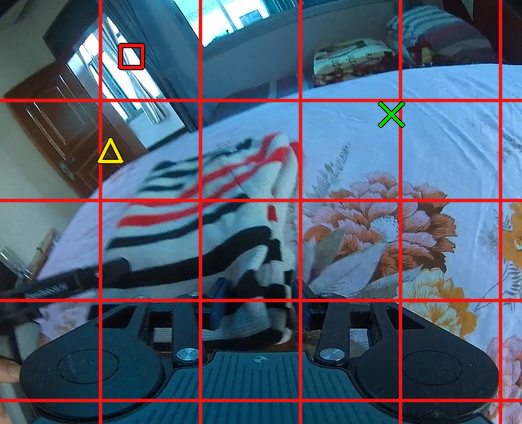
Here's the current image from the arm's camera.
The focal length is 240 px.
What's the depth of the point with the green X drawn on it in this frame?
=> It's about 0.27 metres away.
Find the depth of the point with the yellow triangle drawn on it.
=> I'd estimate 2.00 metres.
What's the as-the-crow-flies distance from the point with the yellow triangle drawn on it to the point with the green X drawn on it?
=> My estimate is 2.48 metres.
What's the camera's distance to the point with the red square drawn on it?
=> That's 2.79 metres.
